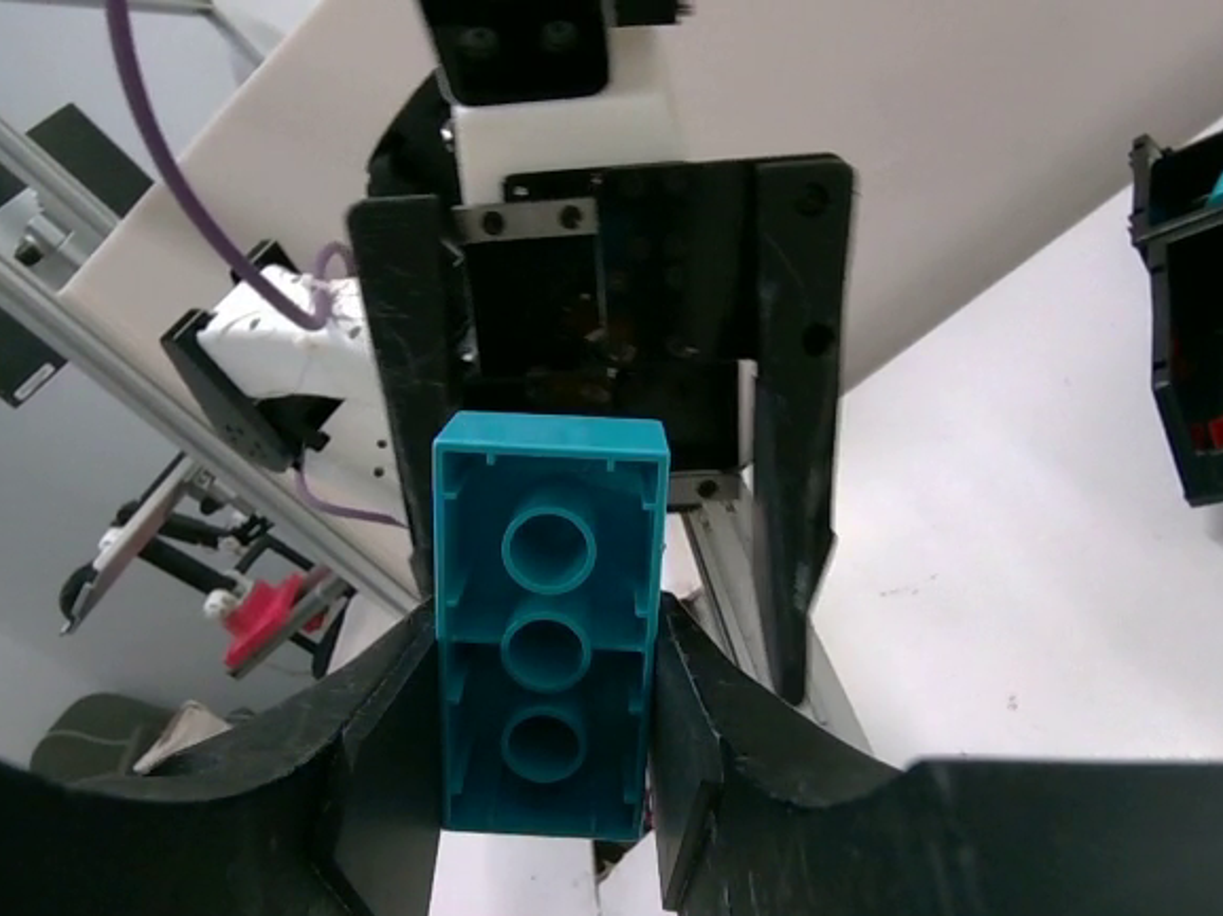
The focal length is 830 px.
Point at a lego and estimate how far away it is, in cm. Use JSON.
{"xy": [549, 502], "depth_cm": 11.2}
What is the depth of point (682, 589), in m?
0.73
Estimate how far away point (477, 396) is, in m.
0.21
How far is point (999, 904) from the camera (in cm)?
3.0
